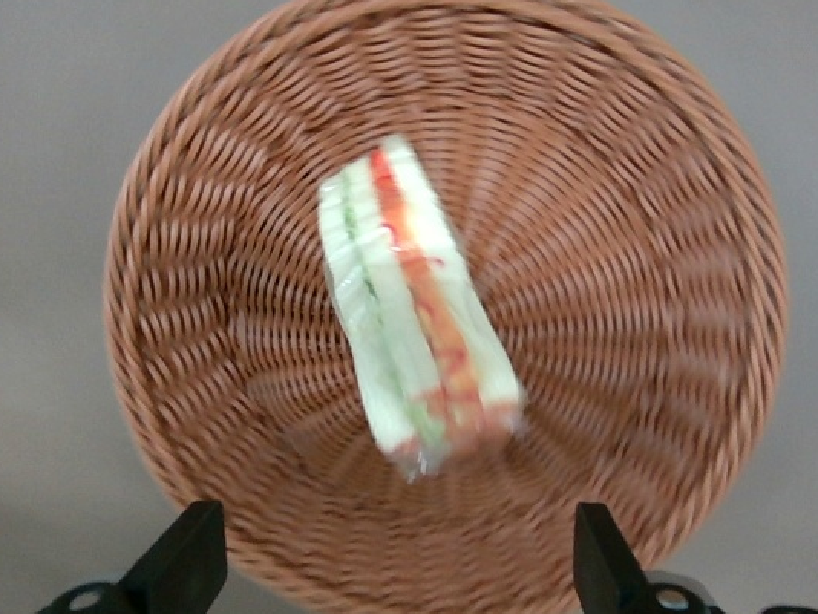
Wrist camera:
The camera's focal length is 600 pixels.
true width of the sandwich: 1.9 inches
